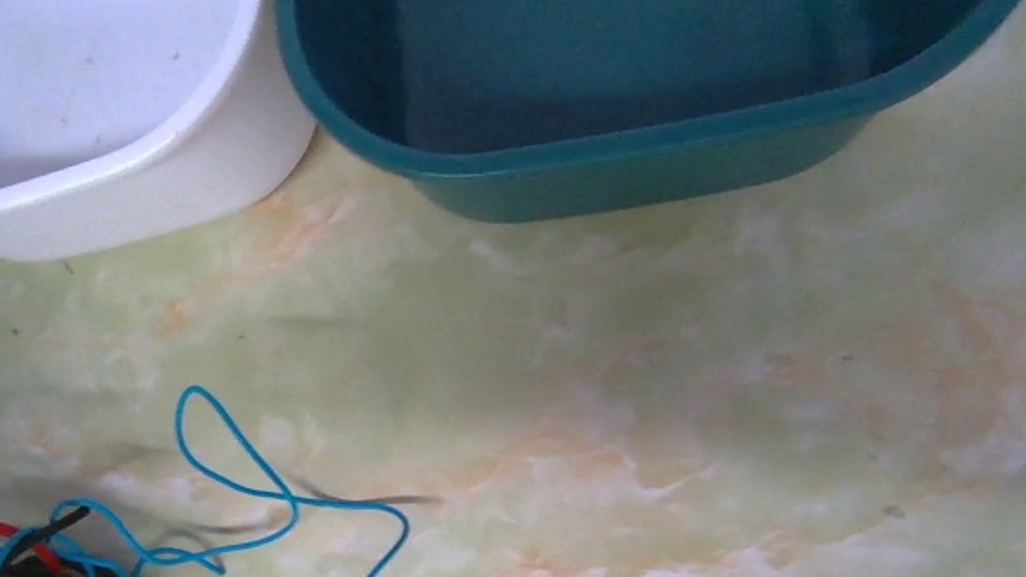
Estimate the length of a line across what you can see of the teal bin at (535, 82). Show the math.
True span: about 13.2 cm
Opposite edges: (295, 83), (929, 83)
Apparent span = 929 - 295 = 634 px
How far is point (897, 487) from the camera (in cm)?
18.1
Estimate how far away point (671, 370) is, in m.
0.197
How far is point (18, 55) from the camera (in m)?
0.261
